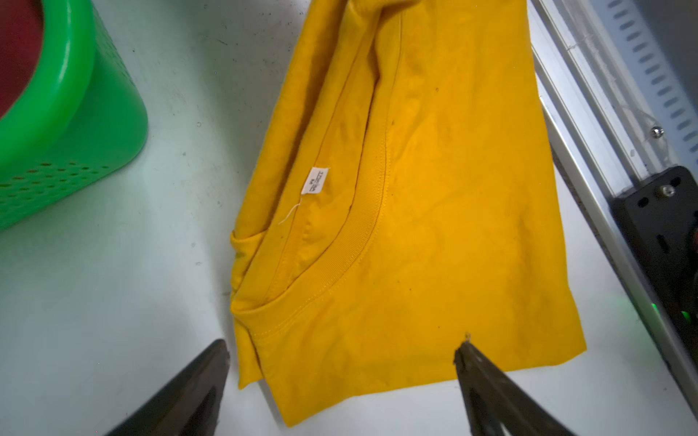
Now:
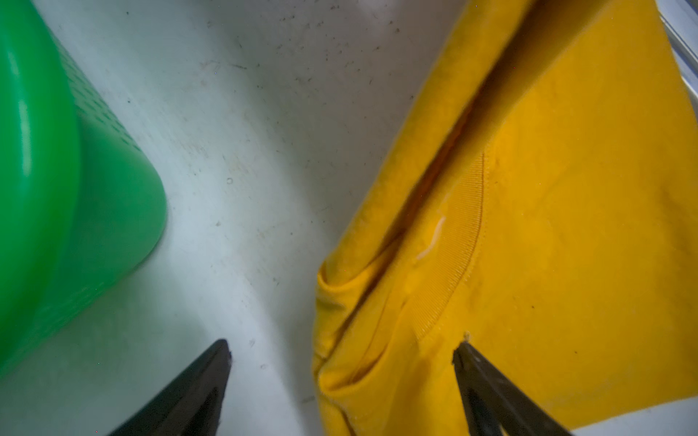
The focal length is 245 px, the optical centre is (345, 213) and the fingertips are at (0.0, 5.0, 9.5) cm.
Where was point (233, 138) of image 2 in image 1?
[207, 94]
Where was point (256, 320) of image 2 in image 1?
[199, 229]
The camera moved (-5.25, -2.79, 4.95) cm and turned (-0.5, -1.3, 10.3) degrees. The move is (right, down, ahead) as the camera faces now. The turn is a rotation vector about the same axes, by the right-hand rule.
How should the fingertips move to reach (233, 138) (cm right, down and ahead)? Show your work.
In image 1: (207, 94)
Lens distortion: small
With the camera's turn undone = (207, 94) rotated by (0.5, 1.3, -10.3) degrees = (195, 119)
Shift in x = 195 - 233 = -38 px
Pixels from centre = 195 - 345 = -150 px
Depth = (focal length · move right - pixels from centre · move ahead) / shift = (245 · (-5.25) - (-150) · 4.95) / (-38) = (-1286.25 - (-742.5)) / (-38) = -543.75 / (-38) = 14.3 cm
Right of the camera ≈ -6.6 cm
Down from the camera ≈ -4.1 cm
From the fingertips = (right, down, depth) - fingertips = (-6.6, -4.1, 14.3) - (0.0, 5.0, 9.5) = (-6.6, -9.1, 4.8) cm
Is that point where the fingertips would close? no
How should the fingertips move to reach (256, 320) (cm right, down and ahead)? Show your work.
In image 1: (199, 229)
Lens distortion: small
With the camera's turn undone = (199, 229) rotated by (0.5, 1.3, -10.3) degrees = (211, 252)
Shift in y = 252 - 320 = -68 px
Pixels from centre = 252 - 213 = 39 px
Depth = (focal length · move down - pixels from centre · move ahead) / shift = (245 · (-2.79) - 39 · 4.95) / (-68) = (-683.55 - 193.05) / (-68) = -876.6 / (-68) = 12.9 cm
Right of the camera ≈ -4.7 cm
Down from the camera ≈ 5.3 cm
From the fingertips = (right, down, depth) - fingertips = (-4.7, 5.3, 12.9) - (0.0, 5.0, 9.5) = (-4.7, 0.3, 3.4) cm
Is that point where the fingertips would close? no
